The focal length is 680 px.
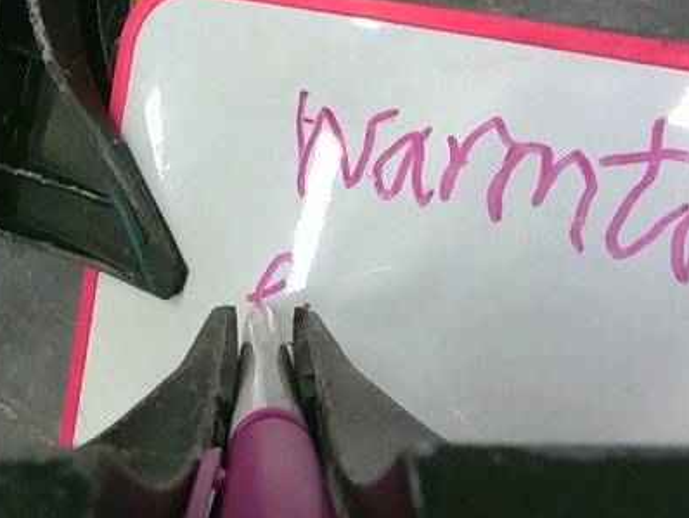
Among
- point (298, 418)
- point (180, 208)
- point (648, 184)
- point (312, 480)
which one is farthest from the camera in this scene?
point (180, 208)

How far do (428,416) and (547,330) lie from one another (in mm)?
41

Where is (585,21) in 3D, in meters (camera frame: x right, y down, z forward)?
(0.141, -0.140, 0.408)

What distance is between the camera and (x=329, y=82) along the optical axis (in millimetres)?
196

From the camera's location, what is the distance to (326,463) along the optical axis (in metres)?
0.08

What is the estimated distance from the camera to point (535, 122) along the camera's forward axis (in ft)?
0.58

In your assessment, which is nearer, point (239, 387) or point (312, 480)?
point (312, 480)

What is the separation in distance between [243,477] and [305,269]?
0.429 feet

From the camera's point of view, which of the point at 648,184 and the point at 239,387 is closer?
the point at 239,387

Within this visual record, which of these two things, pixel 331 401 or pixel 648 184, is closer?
pixel 331 401

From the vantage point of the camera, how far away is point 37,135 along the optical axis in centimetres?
22.2

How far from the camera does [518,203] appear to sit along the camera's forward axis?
7.12 inches

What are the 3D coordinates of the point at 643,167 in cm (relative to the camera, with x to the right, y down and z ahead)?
(7.2, -2.2, 16.9)

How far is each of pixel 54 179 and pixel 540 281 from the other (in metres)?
0.16

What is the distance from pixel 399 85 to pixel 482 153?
0.03m

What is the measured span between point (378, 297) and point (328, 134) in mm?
49

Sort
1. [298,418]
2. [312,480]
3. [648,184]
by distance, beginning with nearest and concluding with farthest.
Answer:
1. [312,480]
2. [298,418]
3. [648,184]

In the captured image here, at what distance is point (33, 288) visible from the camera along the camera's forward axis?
0.38m

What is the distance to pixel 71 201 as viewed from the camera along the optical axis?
0.22 meters

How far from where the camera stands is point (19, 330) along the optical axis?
1.209ft

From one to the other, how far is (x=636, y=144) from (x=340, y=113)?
0.08 m

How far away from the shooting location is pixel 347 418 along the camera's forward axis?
3.49 inches

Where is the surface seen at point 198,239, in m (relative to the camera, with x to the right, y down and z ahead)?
(-0.048, -0.006, 0.217)
